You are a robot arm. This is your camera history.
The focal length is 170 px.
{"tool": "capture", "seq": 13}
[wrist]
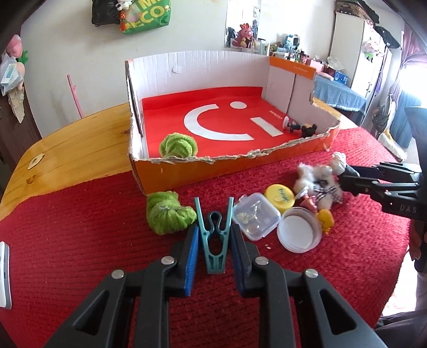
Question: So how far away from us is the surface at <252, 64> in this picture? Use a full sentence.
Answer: Measured from the camera, the surface at <252, 64> is 29.4 centimetres away.

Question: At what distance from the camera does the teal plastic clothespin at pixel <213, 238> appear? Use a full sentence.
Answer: The camera's distance to the teal plastic clothespin at pixel <213, 238> comes out to 11.9 centimetres.

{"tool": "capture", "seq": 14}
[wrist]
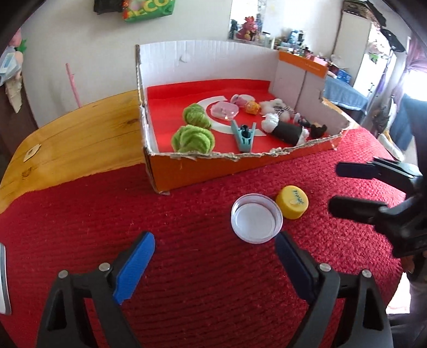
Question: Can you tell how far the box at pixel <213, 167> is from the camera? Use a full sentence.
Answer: The camera's distance to the box at pixel <213, 167> comes out to 13.3 centimetres.

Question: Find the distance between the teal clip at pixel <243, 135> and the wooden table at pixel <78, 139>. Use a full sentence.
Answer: Measured point to point, the teal clip at pixel <243, 135> and the wooden table at pixel <78, 139> are 25.4 centimetres apart.

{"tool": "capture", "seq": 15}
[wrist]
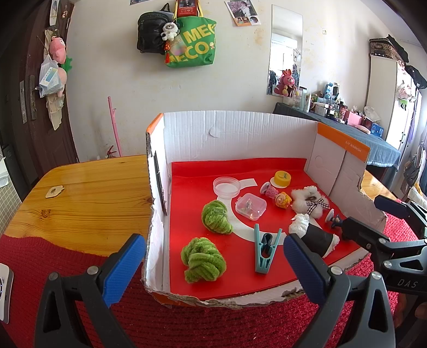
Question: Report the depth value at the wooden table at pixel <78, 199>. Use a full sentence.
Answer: The wooden table at pixel <78, 199> appears at a camera distance of 22.3 centimetres.

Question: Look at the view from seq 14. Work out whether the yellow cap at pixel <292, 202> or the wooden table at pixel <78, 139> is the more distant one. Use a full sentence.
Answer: Checking the yellow cap at pixel <292, 202> against the wooden table at pixel <78, 139>, the farther from the camera turns out to be the wooden table.

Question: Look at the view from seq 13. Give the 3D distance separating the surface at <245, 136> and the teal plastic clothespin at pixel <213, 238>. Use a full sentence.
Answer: Taking depth into account, the surface at <245, 136> and the teal plastic clothespin at pixel <213, 238> are 15.4 centimetres apart.

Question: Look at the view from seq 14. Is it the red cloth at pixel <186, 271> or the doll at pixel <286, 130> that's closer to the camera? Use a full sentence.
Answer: Between the red cloth at pixel <186, 271> and the doll at pixel <286, 130>, the one closer to the camera is the red cloth.

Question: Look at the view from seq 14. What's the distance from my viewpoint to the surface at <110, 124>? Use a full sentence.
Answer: The camera sees the surface at <110, 124> at a depth of 22.8 centimetres.

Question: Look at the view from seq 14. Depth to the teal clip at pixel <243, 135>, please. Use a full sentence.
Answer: The scene depth at the teal clip at pixel <243, 135> is 18.6 centimetres.

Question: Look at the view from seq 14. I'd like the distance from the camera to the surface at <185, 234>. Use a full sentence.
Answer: The z-distance from the camera to the surface at <185, 234> is 11.9 centimetres.

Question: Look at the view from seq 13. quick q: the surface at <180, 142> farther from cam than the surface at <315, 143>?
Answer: no

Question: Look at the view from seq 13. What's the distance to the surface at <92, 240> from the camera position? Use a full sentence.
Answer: The camera's distance to the surface at <92, 240> comes out to 11.3 centimetres.

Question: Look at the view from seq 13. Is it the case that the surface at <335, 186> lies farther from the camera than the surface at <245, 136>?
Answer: no

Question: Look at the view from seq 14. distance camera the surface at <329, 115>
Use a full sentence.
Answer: The camera is separated from the surface at <329, 115> by 22.0 centimetres.

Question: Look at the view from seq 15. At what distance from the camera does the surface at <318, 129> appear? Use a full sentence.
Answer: From where the picture was taken, the surface at <318, 129> is about 26.2 centimetres away.

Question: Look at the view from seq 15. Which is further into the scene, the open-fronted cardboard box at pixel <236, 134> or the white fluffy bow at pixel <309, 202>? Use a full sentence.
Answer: Of the open-fronted cardboard box at pixel <236, 134> and the white fluffy bow at pixel <309, 202>, the one sitting further away is the open-fronted cardboard box.

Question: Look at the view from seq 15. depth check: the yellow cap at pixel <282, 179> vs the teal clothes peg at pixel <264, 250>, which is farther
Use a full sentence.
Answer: Measured from the camera, the farther of the yellow cap at pixel <282, 179> and the teal clothes peg at pixel <264, 250> is the yellow cap.

